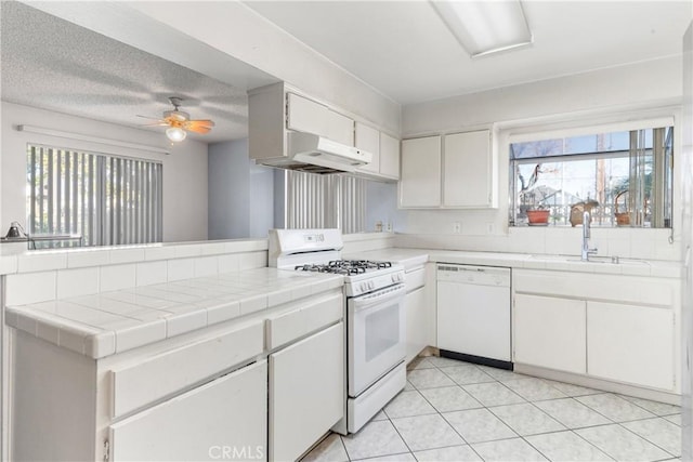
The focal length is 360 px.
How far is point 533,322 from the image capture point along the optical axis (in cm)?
270

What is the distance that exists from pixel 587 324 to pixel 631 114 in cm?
174

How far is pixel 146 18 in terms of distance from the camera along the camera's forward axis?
157 centimetres

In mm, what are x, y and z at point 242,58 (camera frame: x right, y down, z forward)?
(-568, -936, 1983)

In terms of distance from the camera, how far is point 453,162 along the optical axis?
3434 millimetres

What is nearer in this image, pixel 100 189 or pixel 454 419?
pixel 454 419

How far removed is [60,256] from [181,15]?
1171 millimetres

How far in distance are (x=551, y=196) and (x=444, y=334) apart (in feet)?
5.22

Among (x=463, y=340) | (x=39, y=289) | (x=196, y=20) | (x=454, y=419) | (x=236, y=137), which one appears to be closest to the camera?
(x=39, y=289)

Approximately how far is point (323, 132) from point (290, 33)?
65 cm

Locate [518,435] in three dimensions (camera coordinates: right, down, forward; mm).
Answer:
(940, 1121, 2000)

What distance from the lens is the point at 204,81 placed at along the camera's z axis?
346 cm

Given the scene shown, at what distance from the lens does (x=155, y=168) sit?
557 centimetres

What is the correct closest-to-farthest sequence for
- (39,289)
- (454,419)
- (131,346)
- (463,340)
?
(131,346) → (39,289) → (454,419) → (463,340)

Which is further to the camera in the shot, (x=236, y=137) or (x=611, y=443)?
(x=236, y=137)

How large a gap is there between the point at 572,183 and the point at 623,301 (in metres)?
1.20

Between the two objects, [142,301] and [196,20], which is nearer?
[142,301]

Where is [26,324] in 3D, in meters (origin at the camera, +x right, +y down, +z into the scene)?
(-1.02, 0.30, 1.16)

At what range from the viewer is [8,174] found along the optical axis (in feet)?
13.4

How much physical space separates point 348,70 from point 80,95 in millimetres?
3019

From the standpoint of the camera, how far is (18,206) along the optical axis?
4164mm

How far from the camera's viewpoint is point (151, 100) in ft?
13.1

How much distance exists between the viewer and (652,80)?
8.78 feet
